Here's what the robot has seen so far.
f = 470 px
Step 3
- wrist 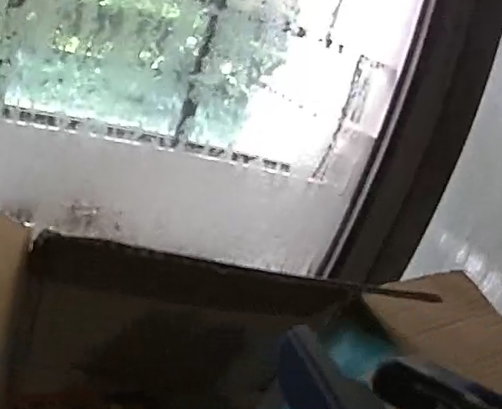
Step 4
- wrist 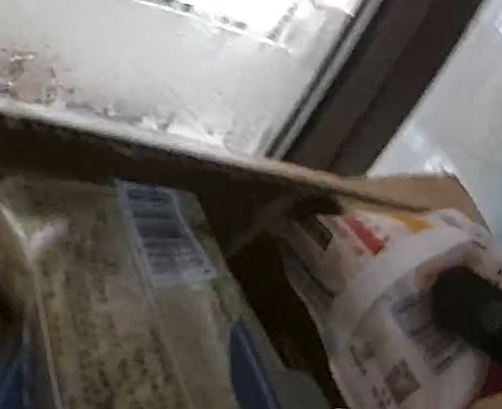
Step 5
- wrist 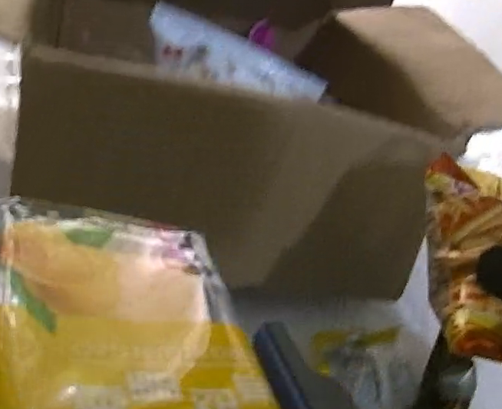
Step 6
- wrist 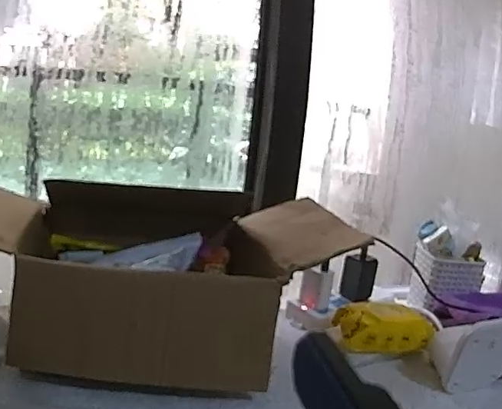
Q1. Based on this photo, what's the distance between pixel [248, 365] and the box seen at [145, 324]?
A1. 4.4 in

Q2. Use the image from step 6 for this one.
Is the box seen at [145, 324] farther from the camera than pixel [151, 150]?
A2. no

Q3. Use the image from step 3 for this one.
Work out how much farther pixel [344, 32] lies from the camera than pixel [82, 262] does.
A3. 4.5 in

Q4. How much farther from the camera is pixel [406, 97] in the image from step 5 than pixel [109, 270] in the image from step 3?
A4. 1.8 in

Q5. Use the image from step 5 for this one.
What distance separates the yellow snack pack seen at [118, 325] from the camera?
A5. 3.9 in

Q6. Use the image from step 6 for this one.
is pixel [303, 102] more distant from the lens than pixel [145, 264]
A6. yes

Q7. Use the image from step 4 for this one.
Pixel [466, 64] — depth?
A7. 16.5 in

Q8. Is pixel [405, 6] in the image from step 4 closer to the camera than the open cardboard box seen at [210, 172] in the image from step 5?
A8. no

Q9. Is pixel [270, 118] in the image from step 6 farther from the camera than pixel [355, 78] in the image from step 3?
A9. yes

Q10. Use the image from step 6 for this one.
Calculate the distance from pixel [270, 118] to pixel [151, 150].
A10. 7.7 in

